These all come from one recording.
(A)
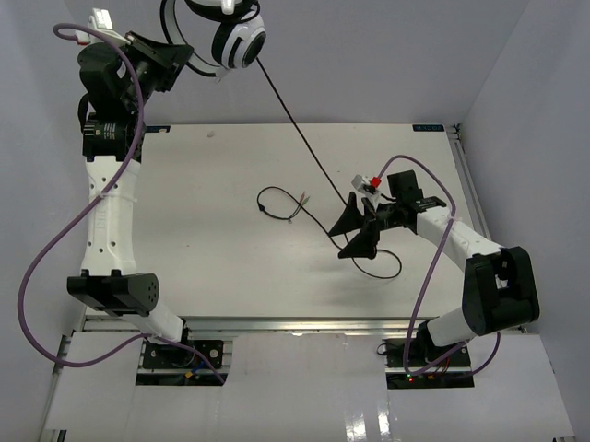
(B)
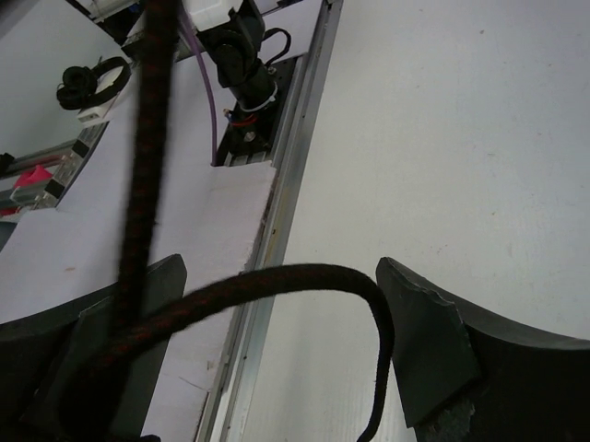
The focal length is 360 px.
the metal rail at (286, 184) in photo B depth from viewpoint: 45.6 centimeters
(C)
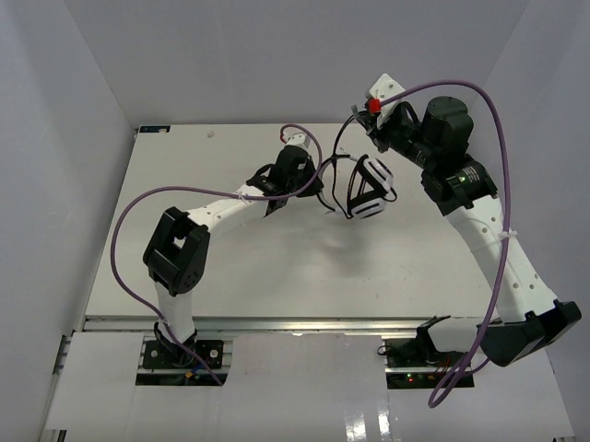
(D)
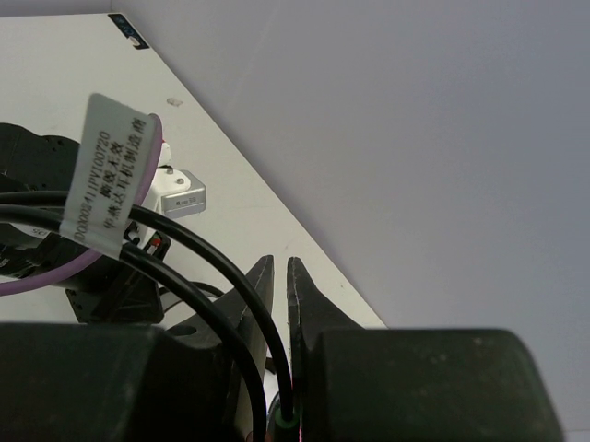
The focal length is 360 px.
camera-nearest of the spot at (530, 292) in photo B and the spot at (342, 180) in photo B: The spot at (530, 292) in photo B
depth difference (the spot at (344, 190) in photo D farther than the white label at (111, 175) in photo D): 58.3 centimeters
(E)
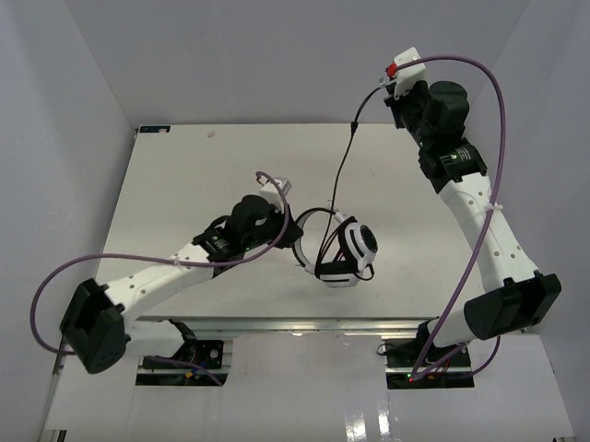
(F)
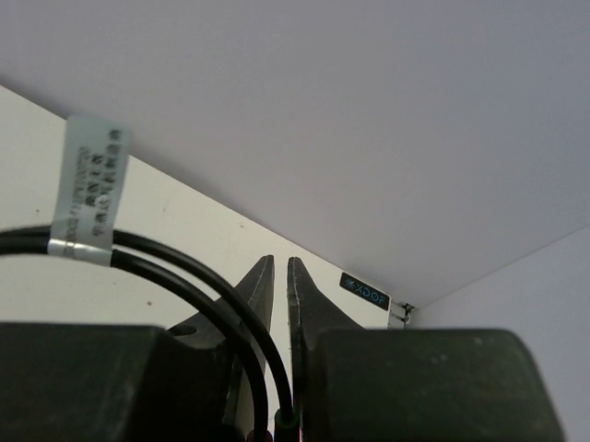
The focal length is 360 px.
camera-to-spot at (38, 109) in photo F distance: 59.4 centimeters
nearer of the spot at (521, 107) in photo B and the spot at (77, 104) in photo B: The spot at (521, 107) in photo B
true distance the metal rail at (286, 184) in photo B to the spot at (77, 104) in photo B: 66.9 centimeters
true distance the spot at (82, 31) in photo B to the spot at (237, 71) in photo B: 185.3 centimeters
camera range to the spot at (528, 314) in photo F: 49.8 centimeters
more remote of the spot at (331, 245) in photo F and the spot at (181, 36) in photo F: The spot at (331, 245) in photo F
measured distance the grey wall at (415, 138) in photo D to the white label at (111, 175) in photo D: 52.0 centimeters
